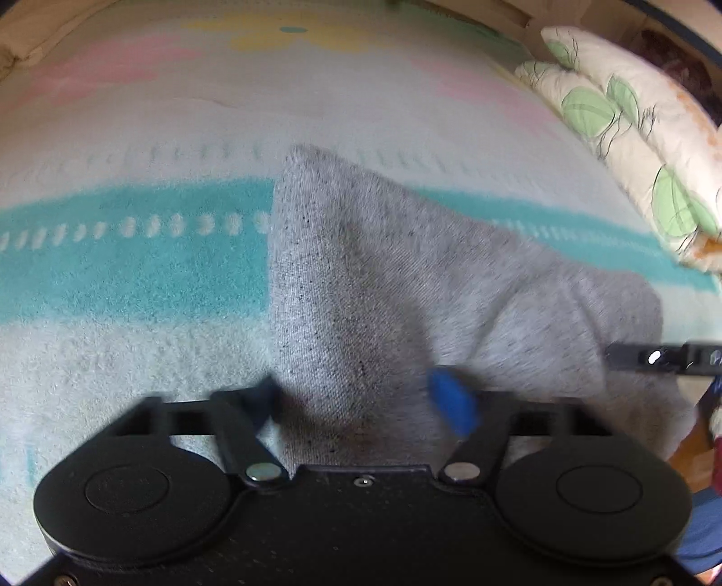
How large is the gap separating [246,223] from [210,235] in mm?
28

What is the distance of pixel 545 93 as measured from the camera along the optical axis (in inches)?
24.73

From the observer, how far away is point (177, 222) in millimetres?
219

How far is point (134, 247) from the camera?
199mm

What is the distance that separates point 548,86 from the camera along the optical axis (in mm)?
617

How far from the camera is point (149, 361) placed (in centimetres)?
16.7

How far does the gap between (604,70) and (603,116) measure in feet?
0.387

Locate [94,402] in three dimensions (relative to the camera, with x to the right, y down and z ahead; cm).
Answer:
(-16.1, 6.1, 14.3)

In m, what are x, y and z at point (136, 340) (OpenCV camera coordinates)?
(-0.141, 0.025, 0.170)

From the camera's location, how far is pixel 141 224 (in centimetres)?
21.0

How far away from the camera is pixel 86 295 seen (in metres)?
0.170

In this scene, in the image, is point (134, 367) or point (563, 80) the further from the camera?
point (563, 80)

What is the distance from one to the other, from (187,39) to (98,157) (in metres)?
0.405

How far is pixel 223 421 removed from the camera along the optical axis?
3.00 inches

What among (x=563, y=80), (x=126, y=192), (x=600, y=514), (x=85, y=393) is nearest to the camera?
(x=600, y=514)

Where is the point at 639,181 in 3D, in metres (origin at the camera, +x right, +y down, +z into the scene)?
(0.546, -0.235, 0.482)

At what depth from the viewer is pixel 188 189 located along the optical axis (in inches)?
9.34

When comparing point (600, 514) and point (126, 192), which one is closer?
point (600, 514)

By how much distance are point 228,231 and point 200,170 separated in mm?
80

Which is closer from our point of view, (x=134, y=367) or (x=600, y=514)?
(x=600, y=514)

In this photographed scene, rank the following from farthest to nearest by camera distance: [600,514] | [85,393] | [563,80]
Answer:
1. [563,80]
2. [85,393]
3. [600,514]

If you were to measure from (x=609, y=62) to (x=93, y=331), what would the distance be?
93.9cm

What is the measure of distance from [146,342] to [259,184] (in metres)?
0.152
